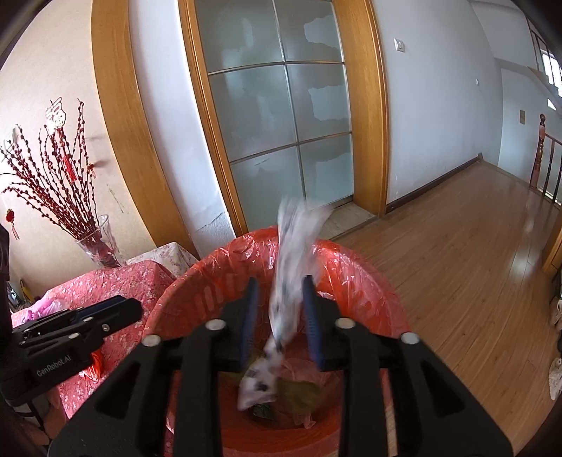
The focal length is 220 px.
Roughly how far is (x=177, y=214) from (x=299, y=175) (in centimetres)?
83.4

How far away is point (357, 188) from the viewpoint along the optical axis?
1.575 metres

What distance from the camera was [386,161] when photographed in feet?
4.034

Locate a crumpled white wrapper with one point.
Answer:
[292,267]

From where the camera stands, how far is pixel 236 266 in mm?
306

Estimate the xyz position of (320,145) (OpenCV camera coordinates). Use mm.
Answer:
(266, -551, 1341)

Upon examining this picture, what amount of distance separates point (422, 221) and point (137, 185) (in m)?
1.746

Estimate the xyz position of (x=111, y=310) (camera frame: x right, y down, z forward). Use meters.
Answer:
(-0.118, 0.057, 0.109)

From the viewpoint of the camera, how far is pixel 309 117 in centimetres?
121.4

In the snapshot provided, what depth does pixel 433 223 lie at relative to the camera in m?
1.324

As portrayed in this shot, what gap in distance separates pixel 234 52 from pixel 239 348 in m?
1.260

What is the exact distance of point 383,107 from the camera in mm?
1024

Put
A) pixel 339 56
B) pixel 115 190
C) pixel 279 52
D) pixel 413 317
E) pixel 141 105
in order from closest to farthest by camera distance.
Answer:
pixel 141 105
pixel 115 190
pixel 413 317
pixel 279 52
pixel 339 56

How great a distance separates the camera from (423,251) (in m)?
1.142

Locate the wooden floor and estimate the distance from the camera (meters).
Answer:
(457, 246), 1.101 meters

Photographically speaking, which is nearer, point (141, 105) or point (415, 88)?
point (141, 105)

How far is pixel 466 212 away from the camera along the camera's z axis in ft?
4.420

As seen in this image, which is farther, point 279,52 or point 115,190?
point 279,52

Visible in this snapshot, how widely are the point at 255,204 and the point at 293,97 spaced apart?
0.701 metres
